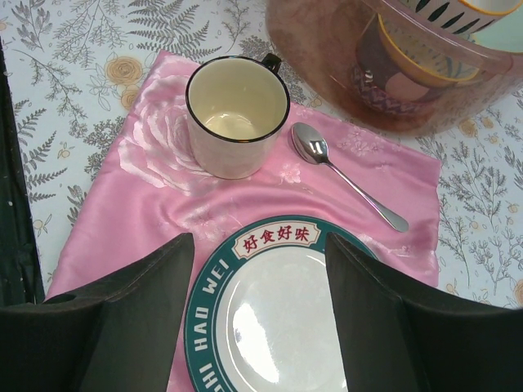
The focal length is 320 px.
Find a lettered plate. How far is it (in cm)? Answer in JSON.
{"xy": [260, 326], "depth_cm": 28.5}
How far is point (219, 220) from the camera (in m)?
0.310
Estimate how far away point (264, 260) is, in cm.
30.5
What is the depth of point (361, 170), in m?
0.366
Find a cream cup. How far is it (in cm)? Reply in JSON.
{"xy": [237, 95], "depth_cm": 32.3}
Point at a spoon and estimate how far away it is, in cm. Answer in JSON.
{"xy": [311, 146], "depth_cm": 35.1}
